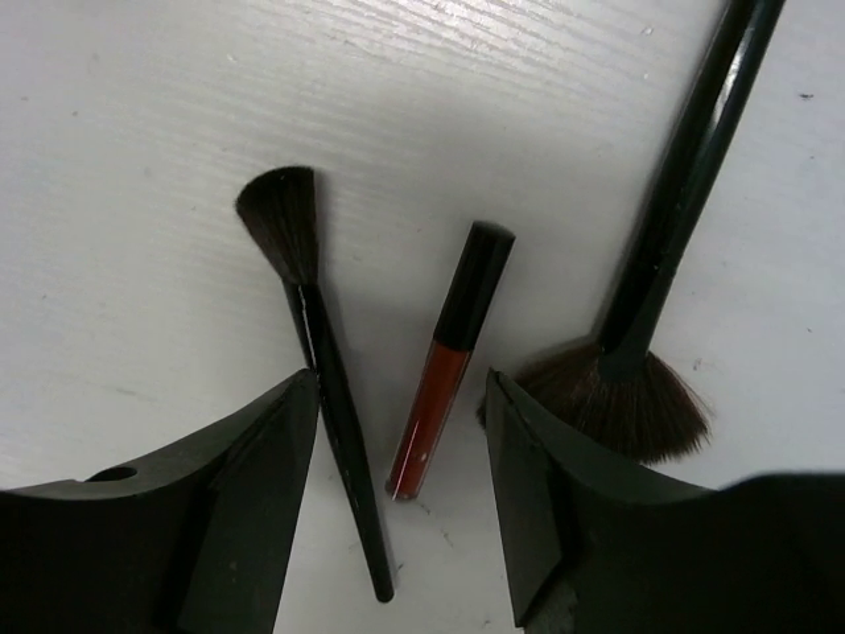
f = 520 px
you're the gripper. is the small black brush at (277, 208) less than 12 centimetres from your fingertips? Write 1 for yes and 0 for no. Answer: 1
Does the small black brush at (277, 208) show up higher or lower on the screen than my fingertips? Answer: higher
